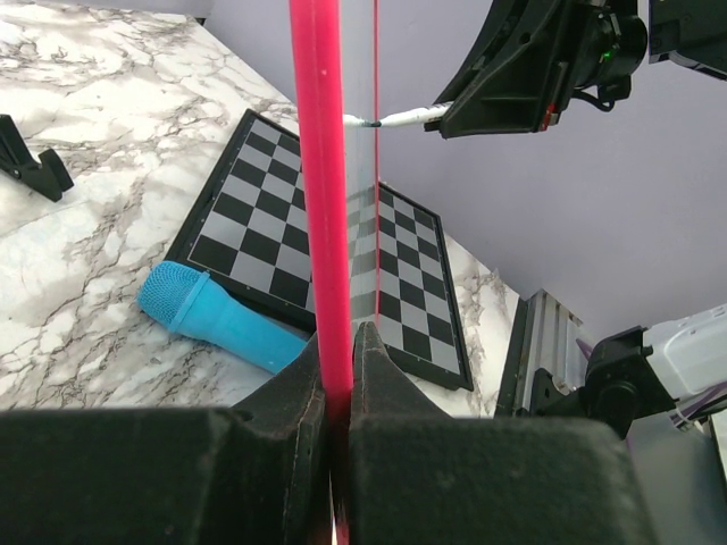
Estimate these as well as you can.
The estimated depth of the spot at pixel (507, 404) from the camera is 506 millimeters.
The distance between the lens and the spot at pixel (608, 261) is 684 millimeters.
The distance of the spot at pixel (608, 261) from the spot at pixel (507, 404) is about 327 millimeters.
